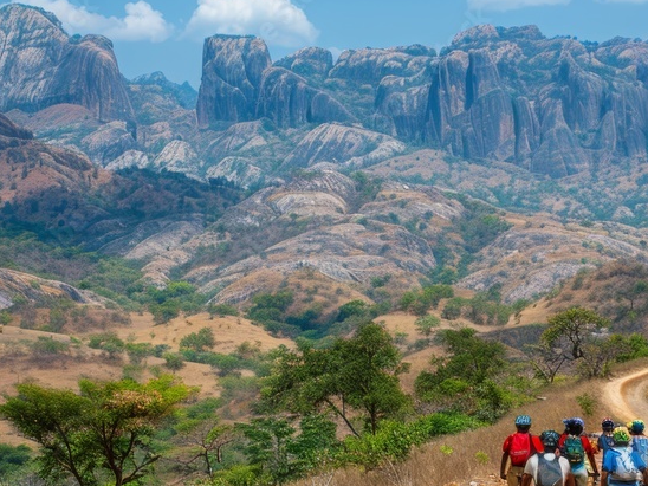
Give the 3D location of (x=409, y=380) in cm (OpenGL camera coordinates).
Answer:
(849, -1362, -7035)

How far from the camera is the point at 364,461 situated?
565 inches

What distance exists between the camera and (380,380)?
36.3 m

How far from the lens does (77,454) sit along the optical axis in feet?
75.7

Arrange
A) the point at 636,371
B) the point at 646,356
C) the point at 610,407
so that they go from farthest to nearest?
the point at 646,356 > the point at 636,371 > the point at 610,407

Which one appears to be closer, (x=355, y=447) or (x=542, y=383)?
(x=355, y=447)

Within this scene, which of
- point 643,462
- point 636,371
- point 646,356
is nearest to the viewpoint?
point 643,462

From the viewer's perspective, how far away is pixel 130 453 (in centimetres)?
2397

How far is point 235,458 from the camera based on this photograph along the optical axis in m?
53.3

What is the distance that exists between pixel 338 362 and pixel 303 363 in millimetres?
2233

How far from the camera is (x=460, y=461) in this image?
14.7 m

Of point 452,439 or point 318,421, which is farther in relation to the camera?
point 318,421

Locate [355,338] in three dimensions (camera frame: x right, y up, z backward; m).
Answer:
(1.79, -5.46, -40.44)

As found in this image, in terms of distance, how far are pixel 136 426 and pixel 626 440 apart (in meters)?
16.0

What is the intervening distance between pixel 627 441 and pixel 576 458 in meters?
0.88

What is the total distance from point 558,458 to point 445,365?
41.4 metres

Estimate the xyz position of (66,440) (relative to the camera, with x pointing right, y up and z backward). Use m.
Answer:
(-7.85, -6.06, -21.96)

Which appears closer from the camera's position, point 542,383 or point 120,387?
point 120,387

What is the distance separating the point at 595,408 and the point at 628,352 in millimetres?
39249

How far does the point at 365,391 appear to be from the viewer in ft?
118

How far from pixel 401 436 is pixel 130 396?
9067 mm

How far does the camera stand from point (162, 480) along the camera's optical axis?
171 feet

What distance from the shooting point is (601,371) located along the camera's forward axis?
49.1 m
